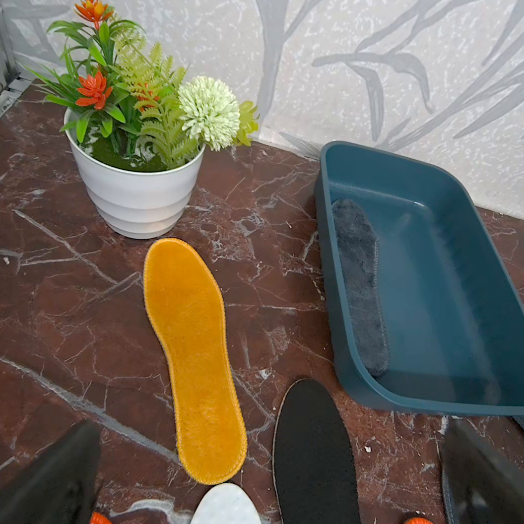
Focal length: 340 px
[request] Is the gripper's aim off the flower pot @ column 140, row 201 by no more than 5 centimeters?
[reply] no
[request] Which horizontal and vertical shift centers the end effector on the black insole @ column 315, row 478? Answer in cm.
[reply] 3.6 centimeters right, 22.0 centimeters down
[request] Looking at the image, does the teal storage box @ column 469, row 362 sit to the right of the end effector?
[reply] yes
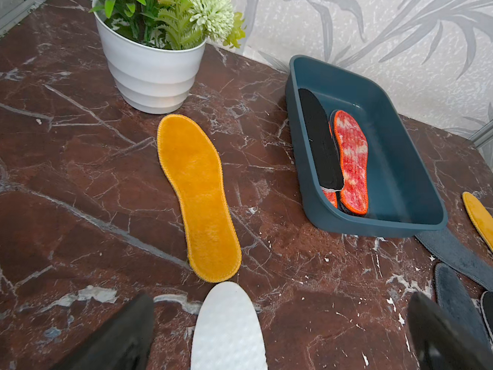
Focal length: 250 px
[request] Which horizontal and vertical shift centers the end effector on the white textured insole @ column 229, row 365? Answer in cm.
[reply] 5.2 centimeters left, 18.0 centimeters down
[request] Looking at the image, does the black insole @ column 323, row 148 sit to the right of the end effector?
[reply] yes
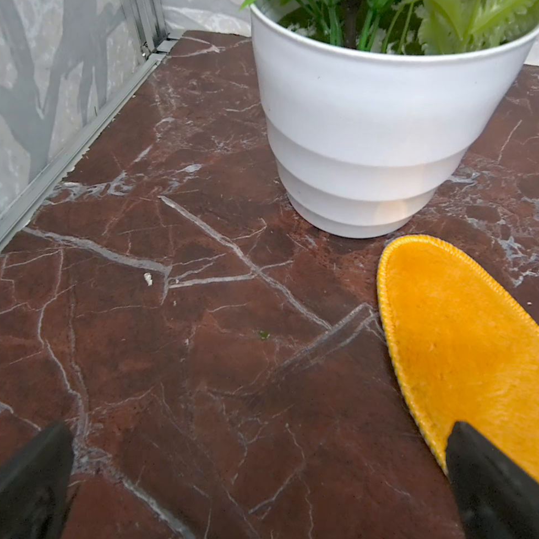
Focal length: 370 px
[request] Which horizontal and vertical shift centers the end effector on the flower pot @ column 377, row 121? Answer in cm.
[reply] 4.5 centimeters right, 5.9 centimeters up
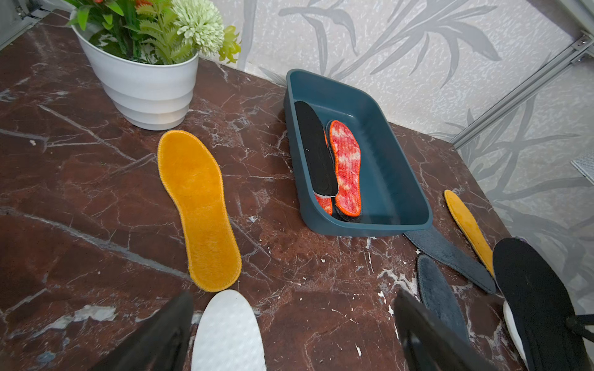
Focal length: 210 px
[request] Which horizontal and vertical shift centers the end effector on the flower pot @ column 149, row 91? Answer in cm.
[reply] 18.2 centimeters left, 6.7 centimeters up
